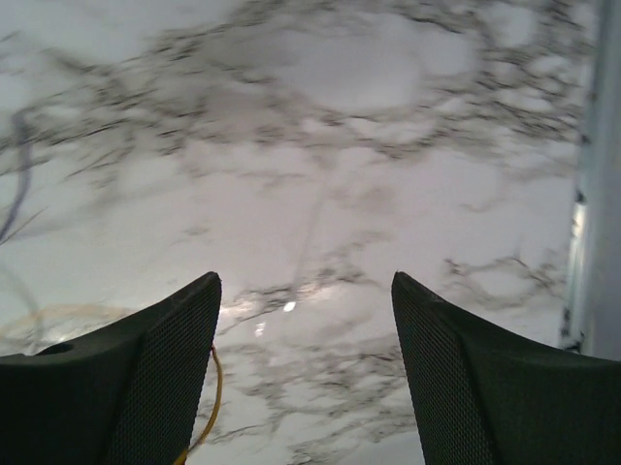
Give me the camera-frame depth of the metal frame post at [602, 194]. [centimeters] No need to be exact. 27cm
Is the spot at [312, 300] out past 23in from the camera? nope
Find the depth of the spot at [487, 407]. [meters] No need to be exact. 0.07m
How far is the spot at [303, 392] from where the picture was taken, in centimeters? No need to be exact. 28cm
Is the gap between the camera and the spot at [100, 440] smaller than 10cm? yep
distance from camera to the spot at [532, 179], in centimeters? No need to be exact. 25cm
